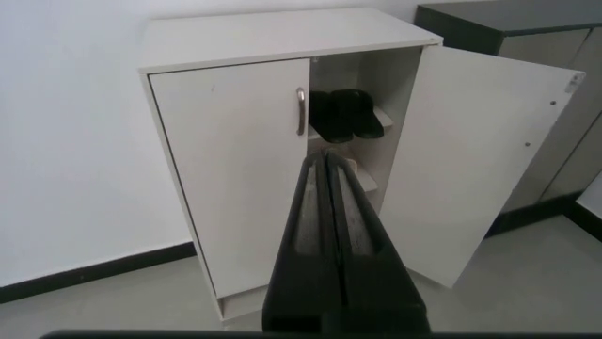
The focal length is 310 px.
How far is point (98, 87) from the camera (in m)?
0.612
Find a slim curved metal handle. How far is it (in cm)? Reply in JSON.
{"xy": [301, 111], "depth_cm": 48.2}
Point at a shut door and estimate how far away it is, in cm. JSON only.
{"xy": [230, 169], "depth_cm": 51.2}
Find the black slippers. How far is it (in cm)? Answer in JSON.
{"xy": [346, 113], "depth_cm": 66.5}
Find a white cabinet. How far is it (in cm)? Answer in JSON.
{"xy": [273, 38], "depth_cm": 47.3}
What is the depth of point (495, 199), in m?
0.593
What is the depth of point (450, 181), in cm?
62.3
